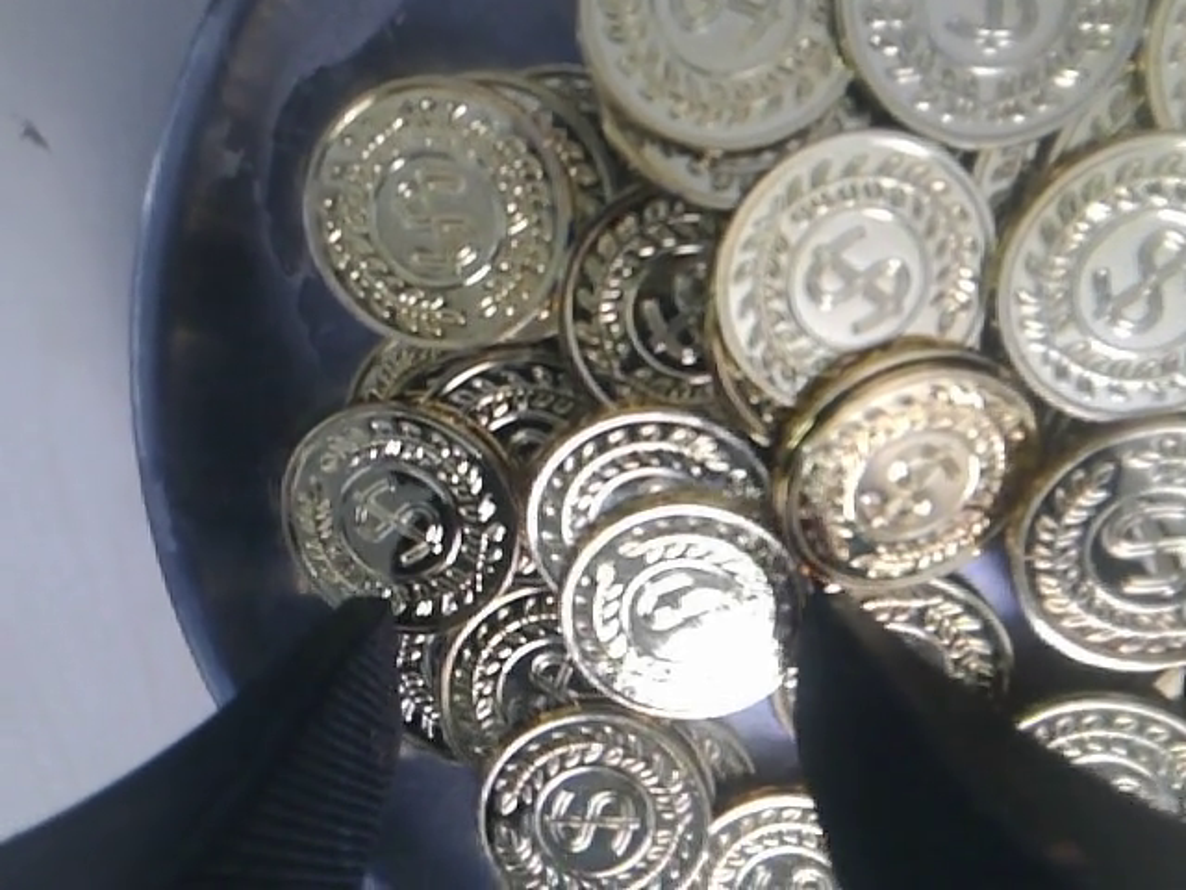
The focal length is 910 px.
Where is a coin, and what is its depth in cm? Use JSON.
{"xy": [855, 249], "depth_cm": 10.9}
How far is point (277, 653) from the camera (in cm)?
13.2
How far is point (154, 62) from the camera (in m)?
0.123
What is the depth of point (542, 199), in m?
0.115
